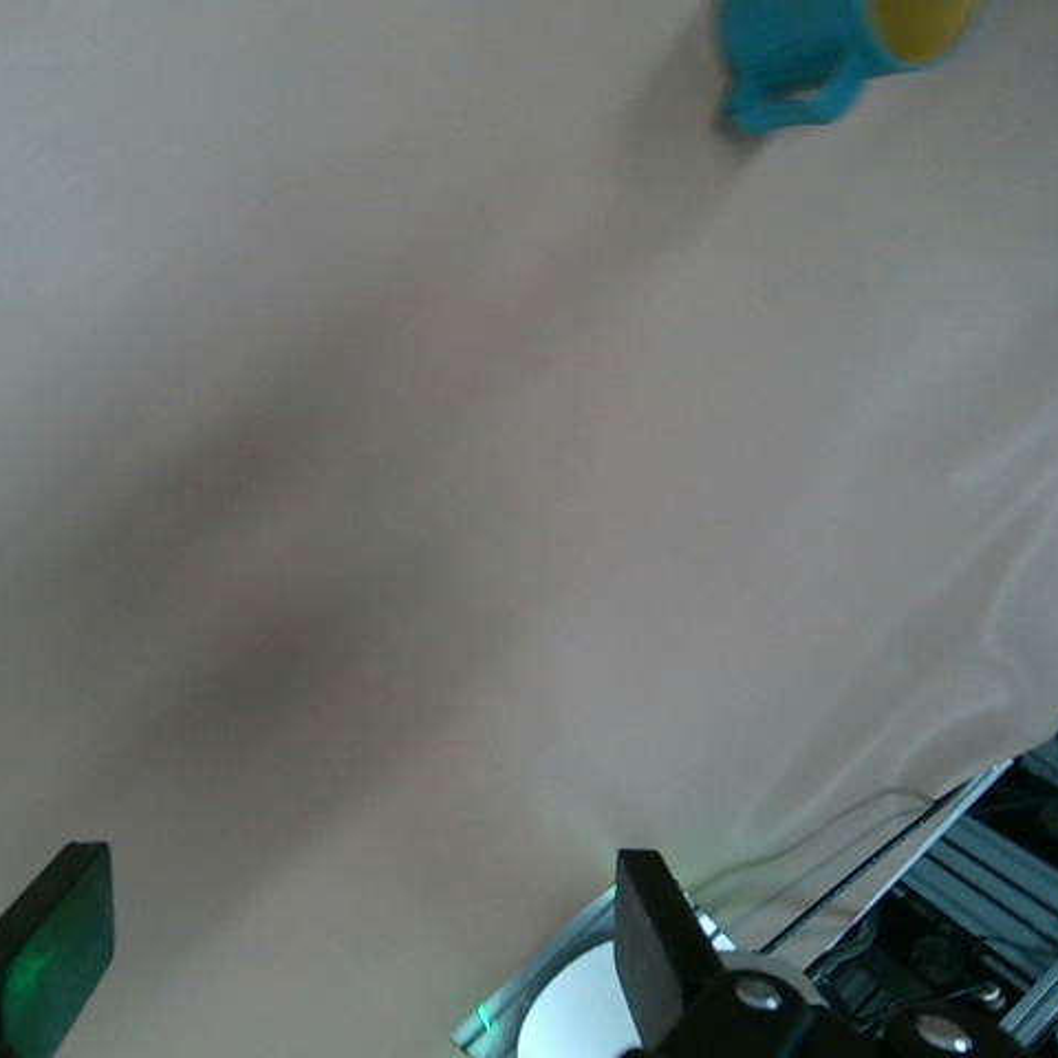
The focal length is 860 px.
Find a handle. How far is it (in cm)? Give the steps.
Position in the image: (750, 111)
Edges: (725, 111), (863, 84)
Size in pixels = sqrt((863 - 725)^2 + (111 - 84)^2) = 141 px
Real size: about 7.1 cm
Depth = focal length * real size / size in pixels = 860 * 7.1 / 141 = 43.3 cm
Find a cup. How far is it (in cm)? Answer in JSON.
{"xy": [803, 56], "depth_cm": 41.1}
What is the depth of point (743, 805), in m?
0.635
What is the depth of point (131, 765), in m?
0.443
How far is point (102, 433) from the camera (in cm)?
39.1
